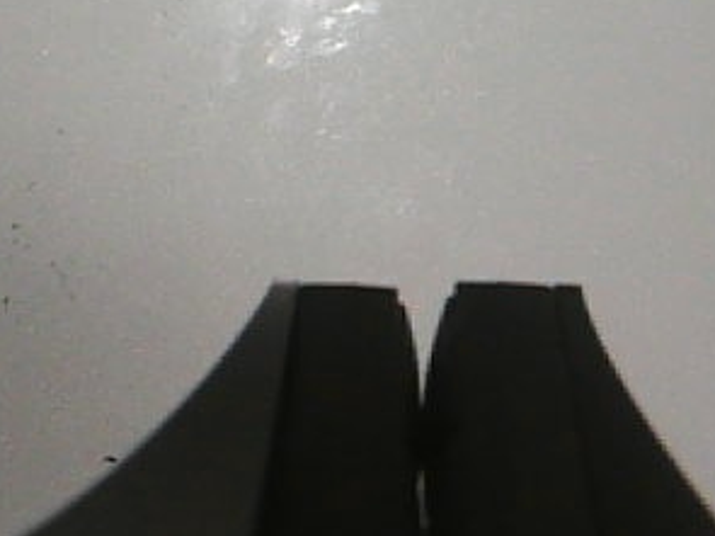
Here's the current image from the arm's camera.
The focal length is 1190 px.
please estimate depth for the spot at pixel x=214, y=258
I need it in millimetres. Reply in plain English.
331 millimetres from the camera.

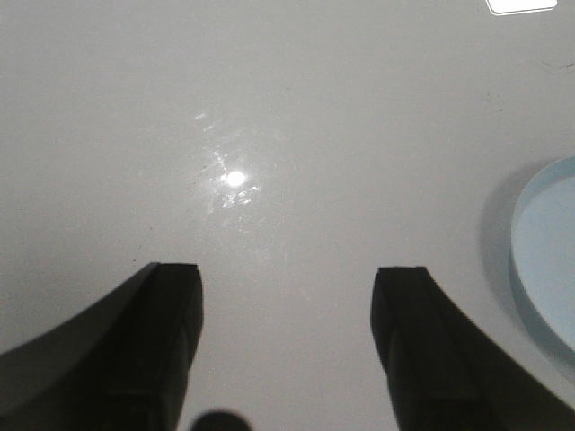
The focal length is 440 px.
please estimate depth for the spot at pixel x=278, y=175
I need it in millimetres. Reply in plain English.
390 millimetres from the camera.

